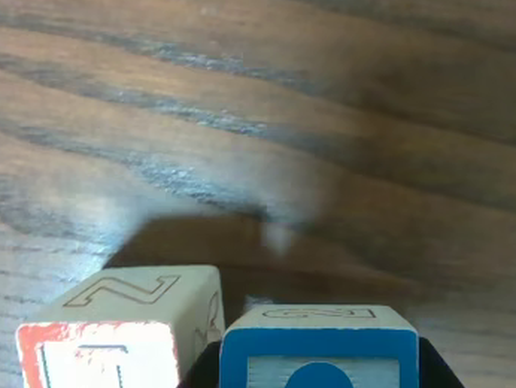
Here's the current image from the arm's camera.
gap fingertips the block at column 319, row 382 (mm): 20
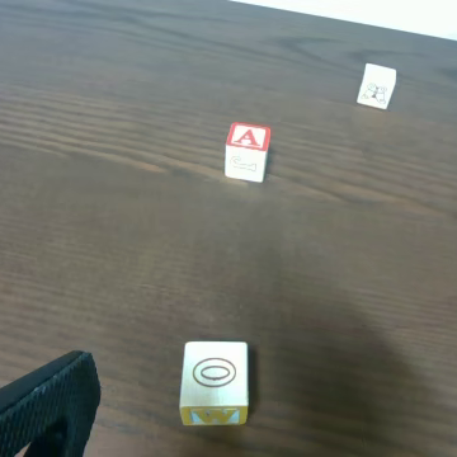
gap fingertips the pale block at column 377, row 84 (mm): 356
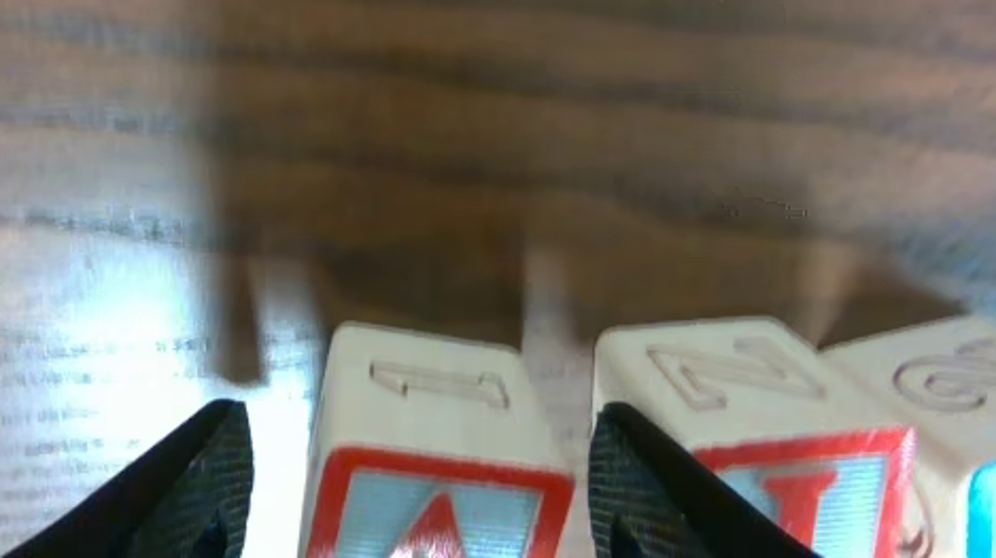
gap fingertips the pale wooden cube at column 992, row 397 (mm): 80
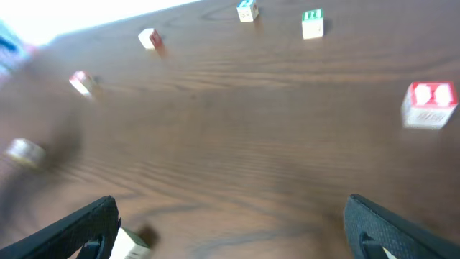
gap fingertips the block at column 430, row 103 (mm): 218
